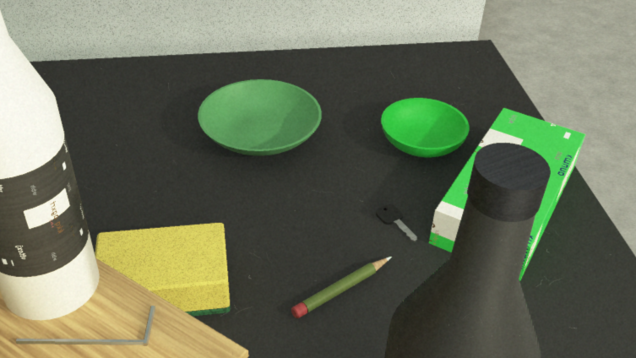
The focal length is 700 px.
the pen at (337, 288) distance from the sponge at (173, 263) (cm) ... 14.2
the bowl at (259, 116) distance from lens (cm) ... 80.6
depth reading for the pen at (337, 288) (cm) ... 60.8
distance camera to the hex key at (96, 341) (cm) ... 41.8
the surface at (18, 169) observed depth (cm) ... 35.8
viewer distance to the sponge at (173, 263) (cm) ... 58.1
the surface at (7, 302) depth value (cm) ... 43.2
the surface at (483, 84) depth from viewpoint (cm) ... 88.1
